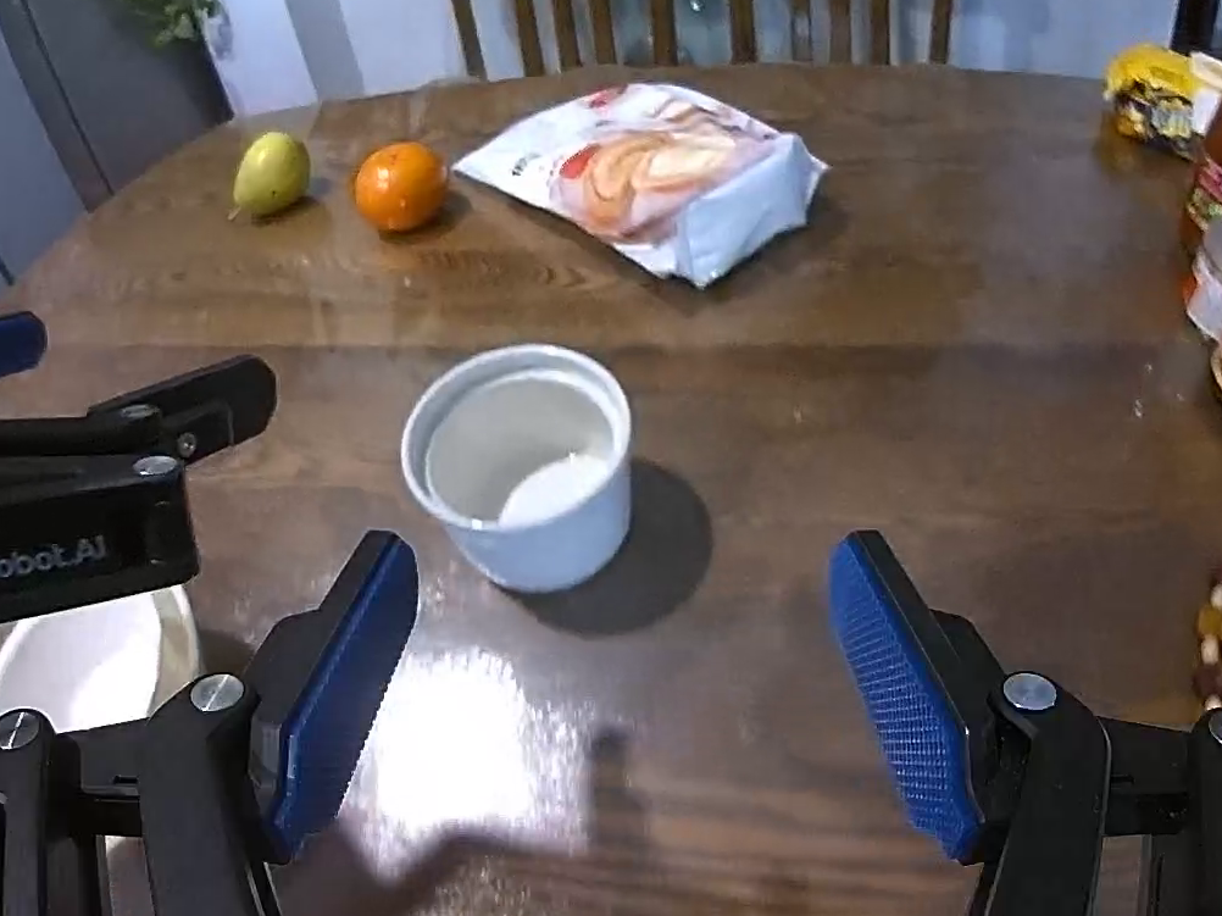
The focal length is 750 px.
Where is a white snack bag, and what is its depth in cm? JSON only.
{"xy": [670, 173], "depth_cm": 38.3}
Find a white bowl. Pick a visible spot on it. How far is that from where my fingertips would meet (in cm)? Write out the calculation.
Where the fingertips would meet: at (632, 554), depth ~ 12.9 cm
White bowl: at (514, 444), depth ~ 31.0 cm
Ahead = object depth - fingertip depth = 31.0 - 12.9 = 18.1 cm
Right of the fingertips ~ -4.8 cm
Down from the fingertips ~ 0.4 cm
Total distance = sqrt(ahead**2 + right**2 + down**2) = sqrt(18.1**2 + (-4.8)**2 + 0.4**2) = 18.7 cm
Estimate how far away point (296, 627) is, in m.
0.09
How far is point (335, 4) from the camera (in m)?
1.39
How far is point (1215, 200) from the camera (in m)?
0.33
